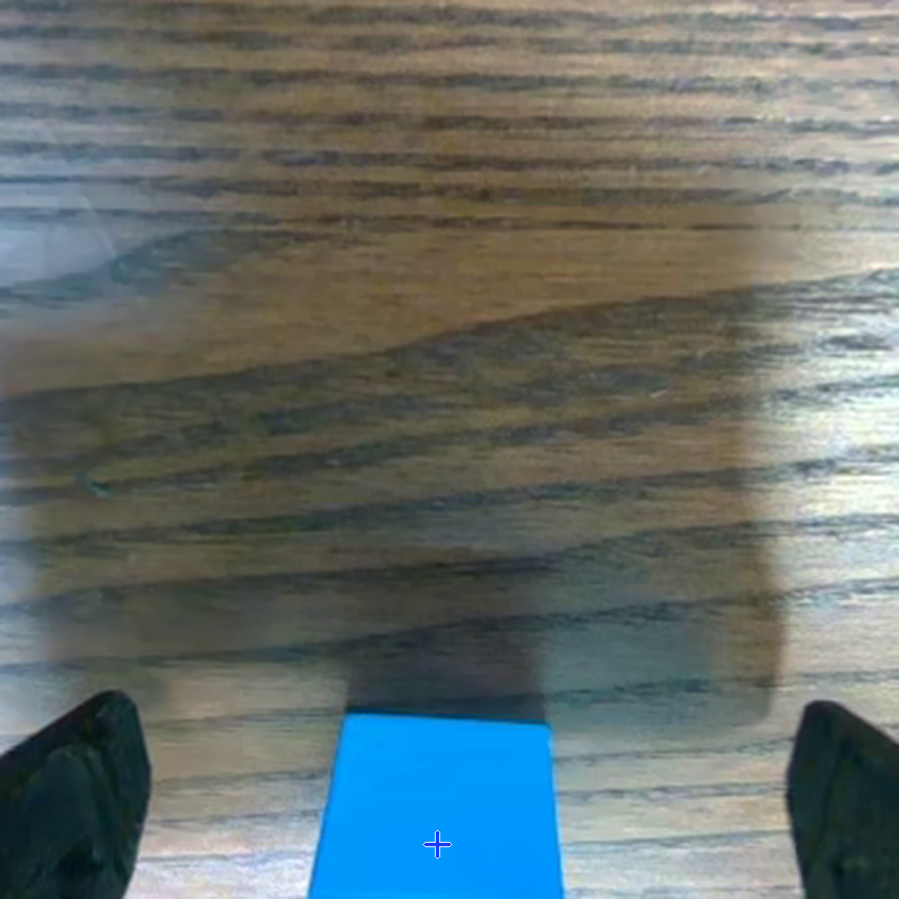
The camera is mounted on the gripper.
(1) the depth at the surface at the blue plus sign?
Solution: 9.1 cm.
